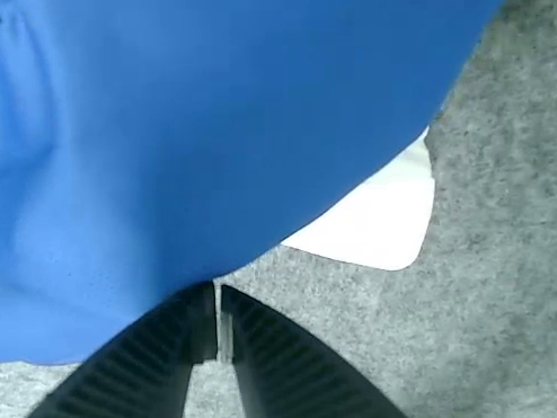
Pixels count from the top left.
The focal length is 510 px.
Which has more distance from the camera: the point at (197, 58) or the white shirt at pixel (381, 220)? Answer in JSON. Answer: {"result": "white shirt at pixel (381, 220)"}
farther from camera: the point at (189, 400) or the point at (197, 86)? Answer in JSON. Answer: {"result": "point at (189, 400)"}
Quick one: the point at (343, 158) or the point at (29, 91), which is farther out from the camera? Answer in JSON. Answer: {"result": "point at (343, 158)"}
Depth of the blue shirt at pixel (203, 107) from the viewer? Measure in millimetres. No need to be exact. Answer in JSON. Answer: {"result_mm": 98}
